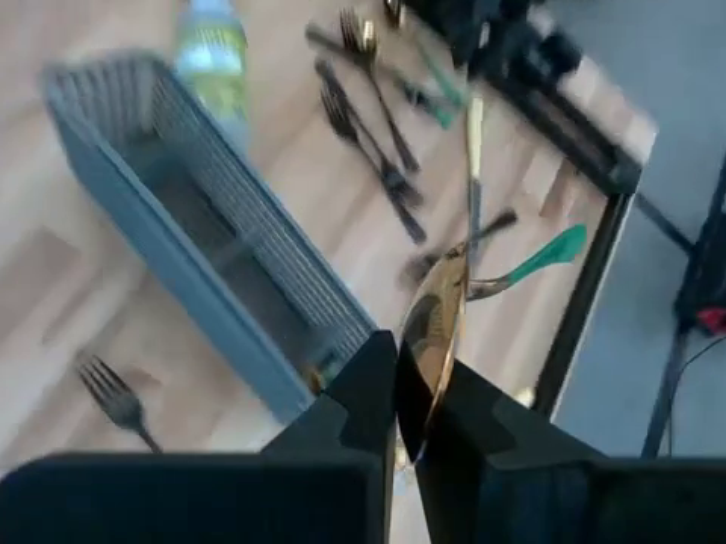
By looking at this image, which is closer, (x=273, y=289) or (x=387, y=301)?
(x=273, y=289)

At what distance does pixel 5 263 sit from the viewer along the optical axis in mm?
402

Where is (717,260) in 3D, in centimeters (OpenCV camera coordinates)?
(135.8, -4.3, 189.0)

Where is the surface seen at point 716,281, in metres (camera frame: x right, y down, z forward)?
(1.308, 0.037, 1.829)

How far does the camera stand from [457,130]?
2.078 ft

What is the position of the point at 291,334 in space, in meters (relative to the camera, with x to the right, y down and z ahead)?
(-0.071, 0.062, 0.487)

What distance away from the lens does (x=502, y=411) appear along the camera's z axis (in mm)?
69

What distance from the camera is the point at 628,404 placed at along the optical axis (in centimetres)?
171.6

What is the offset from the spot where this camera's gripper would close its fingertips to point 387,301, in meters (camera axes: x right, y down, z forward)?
(0.018, 0.014, 0.436)

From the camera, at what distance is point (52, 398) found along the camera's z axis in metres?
0.398

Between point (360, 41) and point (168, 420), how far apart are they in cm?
46.6

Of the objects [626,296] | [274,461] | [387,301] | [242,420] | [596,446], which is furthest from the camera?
[626,296]

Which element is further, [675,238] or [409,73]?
[675,238]

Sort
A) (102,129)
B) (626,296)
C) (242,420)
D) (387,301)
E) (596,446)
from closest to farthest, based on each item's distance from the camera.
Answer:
(102,129)
(242,420)
(387,301)
(596,446)
(626,296)

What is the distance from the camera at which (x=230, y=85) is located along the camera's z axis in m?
0.446

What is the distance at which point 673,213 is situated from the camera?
6.672 ft

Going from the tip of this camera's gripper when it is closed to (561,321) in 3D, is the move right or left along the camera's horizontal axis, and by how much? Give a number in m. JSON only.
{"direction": "right", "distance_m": 0.251}

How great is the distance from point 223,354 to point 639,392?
1.737 metres

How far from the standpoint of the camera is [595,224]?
0.709 m

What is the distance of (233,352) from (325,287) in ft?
0.342

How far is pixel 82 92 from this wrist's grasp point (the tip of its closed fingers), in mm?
327

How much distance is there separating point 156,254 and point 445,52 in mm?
466

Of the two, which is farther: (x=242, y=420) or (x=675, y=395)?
(x=675, y=395)

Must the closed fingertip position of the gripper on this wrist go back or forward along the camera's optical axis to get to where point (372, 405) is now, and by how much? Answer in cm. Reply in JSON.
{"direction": "back", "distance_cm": 3.9}

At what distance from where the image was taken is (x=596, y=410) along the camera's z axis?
65.05 inches

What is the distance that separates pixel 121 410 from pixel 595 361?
1631 millimetres

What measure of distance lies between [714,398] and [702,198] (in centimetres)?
84.7
